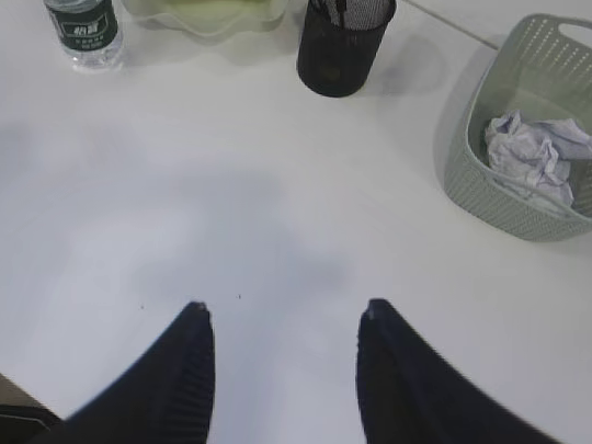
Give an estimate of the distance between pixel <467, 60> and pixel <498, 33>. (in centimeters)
6.3 centimetres
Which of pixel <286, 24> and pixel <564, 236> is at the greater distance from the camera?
pixel <286, 24>
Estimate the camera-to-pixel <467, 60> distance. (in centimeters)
61.3 centimetres
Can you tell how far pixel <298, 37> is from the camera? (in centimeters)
60.1 centimetres
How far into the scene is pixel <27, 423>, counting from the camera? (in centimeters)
98.9 centimetres
